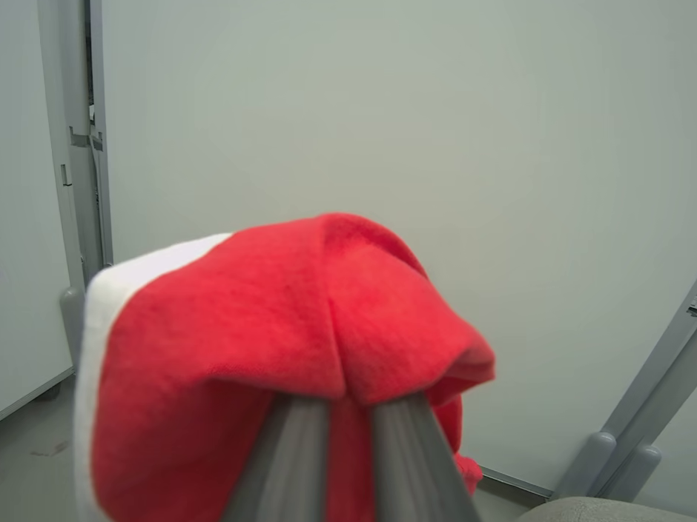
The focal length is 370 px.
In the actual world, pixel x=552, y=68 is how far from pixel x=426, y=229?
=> 256 mm
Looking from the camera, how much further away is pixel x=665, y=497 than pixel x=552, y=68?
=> 151 mm
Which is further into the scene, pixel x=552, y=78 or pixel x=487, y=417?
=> pixel x=487, y=417
